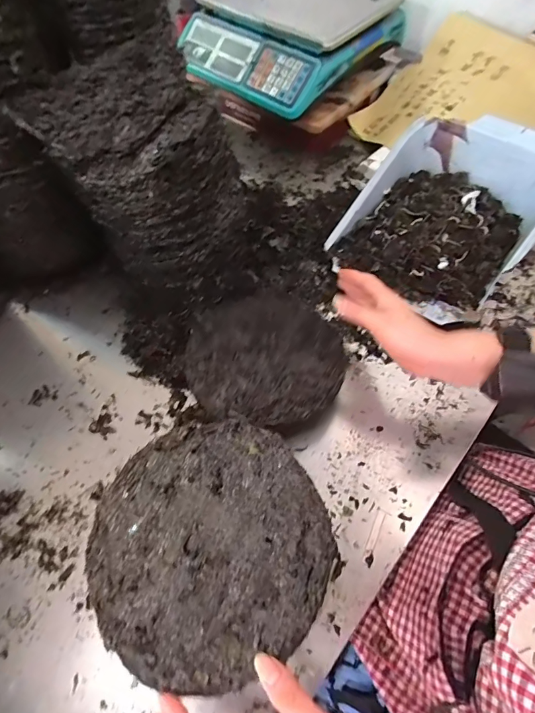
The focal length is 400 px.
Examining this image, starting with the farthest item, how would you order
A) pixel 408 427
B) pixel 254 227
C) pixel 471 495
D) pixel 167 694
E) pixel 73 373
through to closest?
pixel 254 227
pixel 73 373
pixel 408 427
pixel 471 495
pixel 167 694

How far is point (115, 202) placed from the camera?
0.46 metres

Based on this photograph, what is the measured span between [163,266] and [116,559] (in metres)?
0.36

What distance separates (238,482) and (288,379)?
160 millimetres

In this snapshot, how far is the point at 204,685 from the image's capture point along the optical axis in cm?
27.5

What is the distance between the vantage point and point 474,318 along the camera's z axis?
54.2cm

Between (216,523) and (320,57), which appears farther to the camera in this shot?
(320,57)

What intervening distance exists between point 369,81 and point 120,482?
87.2 cm

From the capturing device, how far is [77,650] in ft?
1.28

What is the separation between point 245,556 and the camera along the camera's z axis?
31.8 centimetres

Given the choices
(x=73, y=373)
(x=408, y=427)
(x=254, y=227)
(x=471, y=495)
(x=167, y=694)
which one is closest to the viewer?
(x=167, y=694)

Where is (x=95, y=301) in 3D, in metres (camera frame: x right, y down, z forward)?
(-0.269, -0.086, 0.623)

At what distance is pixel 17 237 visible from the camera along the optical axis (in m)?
0.55

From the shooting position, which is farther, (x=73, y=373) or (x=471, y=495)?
(x=73, y=373)

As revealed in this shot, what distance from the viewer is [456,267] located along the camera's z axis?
0.57 m

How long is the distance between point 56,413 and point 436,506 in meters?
0.49

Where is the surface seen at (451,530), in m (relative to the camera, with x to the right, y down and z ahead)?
(0.186, 0.176, 0.404)

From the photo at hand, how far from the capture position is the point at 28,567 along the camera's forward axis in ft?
1.42

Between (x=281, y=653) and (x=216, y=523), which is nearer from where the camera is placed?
(x=281, y=653)

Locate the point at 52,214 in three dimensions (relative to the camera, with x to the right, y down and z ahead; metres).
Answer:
(-0.295, -0.195, 0.550)

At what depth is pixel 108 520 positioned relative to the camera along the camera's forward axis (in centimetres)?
33.9

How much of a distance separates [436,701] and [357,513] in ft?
0.55

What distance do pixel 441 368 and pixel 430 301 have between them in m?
0.18
